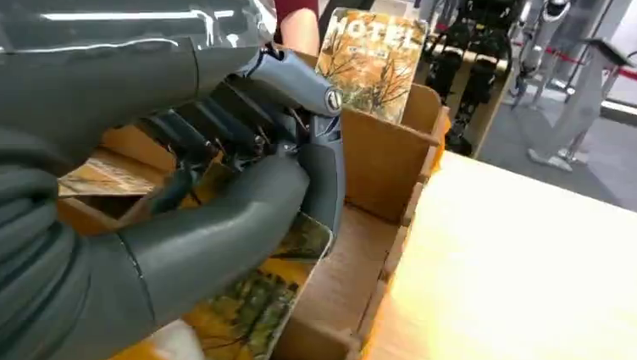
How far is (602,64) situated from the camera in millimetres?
2413

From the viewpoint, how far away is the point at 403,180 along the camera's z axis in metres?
0.209

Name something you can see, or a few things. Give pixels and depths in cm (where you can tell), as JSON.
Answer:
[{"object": "yellow-green printed card", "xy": [259, 306]}, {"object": "box", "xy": [382, 153], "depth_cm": 20.6}]

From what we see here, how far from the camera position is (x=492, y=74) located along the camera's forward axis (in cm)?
179.9

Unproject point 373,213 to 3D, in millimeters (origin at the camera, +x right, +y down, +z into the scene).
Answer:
(34, 21, 227)

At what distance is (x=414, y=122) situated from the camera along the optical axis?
221 millimetres

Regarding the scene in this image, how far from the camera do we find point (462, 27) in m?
1.775

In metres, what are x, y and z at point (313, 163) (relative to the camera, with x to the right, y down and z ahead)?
(-0.002, -0.006, 0.134)

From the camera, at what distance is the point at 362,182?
0.719 ft

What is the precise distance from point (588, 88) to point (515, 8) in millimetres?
1269

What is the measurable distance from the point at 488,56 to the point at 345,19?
1817mm

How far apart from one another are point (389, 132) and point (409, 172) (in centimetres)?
2.6

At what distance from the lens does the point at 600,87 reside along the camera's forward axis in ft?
8.074

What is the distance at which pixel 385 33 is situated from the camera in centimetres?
20.6
